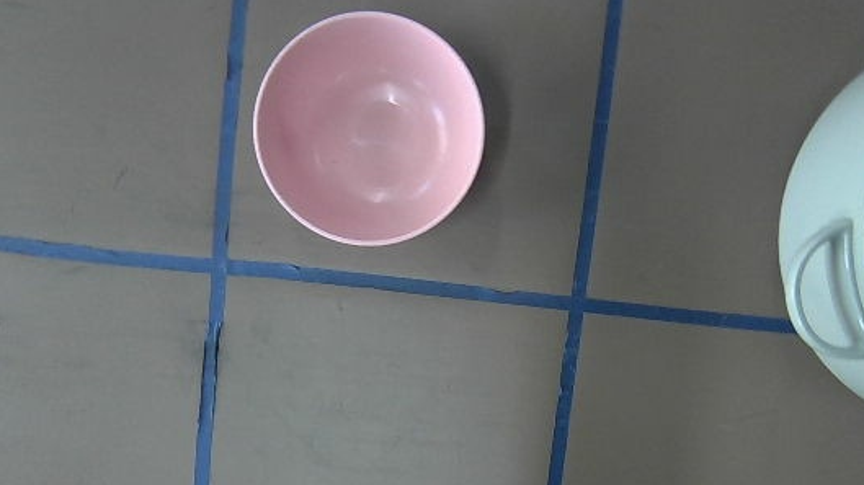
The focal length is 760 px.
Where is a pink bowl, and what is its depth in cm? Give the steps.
Pixel: (369, 116)
Edge pixels: (368, 12), (368, 244)
Size in the image = 244 - 12 = 232 px
Physical size ≈ 13.6 cm
Distance from the camera = focal length × physical size / size in the image = 760 × 13.6 / 232 = 44.6 cm
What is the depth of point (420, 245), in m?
0.504
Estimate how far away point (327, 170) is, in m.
0.495
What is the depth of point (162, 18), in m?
0.493
